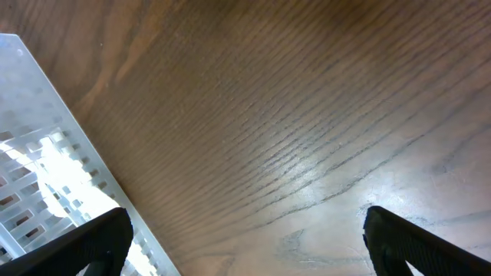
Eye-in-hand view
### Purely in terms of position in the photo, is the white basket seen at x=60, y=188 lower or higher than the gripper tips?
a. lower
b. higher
b. higher

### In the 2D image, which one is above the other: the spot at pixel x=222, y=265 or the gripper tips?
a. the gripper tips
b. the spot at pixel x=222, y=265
a. the gripper tips

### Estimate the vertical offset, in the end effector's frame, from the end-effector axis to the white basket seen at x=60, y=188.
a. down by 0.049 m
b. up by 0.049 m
a. down by 0.049 m

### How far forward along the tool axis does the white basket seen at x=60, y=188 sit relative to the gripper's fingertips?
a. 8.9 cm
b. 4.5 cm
a. 8.9 cm

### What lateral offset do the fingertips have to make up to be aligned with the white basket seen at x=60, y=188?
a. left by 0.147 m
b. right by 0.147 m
a. left by 0.147 m

